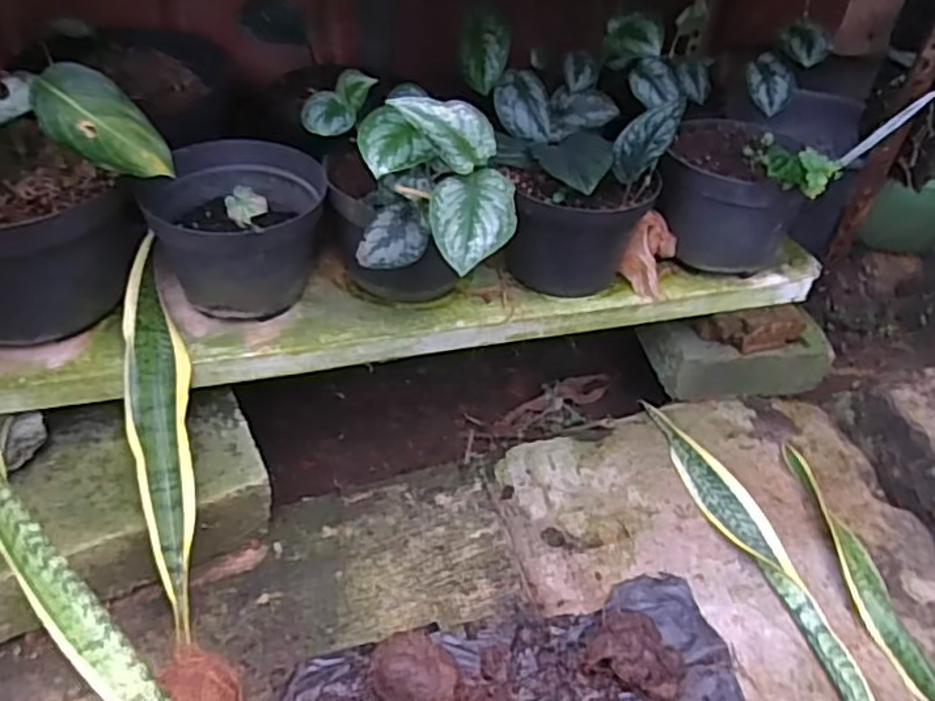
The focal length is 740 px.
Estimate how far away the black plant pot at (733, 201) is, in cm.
88.1
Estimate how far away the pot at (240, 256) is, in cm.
73.0
